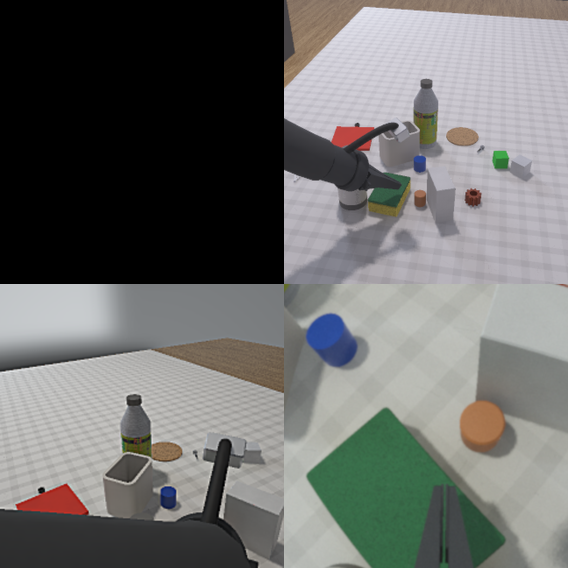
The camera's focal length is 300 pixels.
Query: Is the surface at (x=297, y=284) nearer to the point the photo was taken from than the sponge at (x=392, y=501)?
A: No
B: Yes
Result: A
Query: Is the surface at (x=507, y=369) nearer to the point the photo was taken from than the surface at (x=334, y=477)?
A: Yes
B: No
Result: A
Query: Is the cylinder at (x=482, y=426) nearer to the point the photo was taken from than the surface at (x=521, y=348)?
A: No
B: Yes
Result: A
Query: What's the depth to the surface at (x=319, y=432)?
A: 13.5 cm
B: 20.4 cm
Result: B
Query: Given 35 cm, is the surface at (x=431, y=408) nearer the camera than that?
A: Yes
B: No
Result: A
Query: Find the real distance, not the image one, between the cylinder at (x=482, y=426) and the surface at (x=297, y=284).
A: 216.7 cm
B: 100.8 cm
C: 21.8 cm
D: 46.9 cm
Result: C
